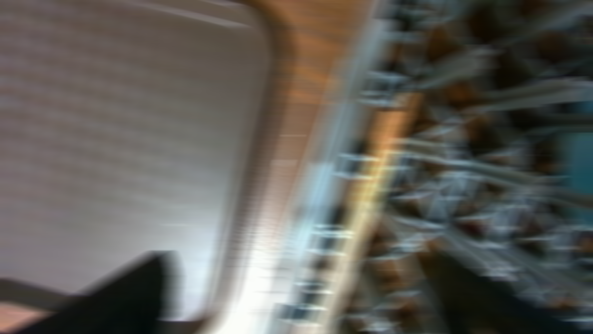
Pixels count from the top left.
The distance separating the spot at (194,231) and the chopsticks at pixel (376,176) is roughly 16 centimetres.
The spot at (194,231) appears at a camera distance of 27 centimetres.
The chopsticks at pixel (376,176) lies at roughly 23 centimetres from the camera.
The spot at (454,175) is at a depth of 24 centimetres.
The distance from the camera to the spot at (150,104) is 26 centimetres.
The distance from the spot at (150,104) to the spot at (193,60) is 5 centimetres.
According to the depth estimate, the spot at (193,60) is 25 centimetres from the camera.
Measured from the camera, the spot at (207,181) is 26 centimetres away.
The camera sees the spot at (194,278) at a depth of 27 centimetres.
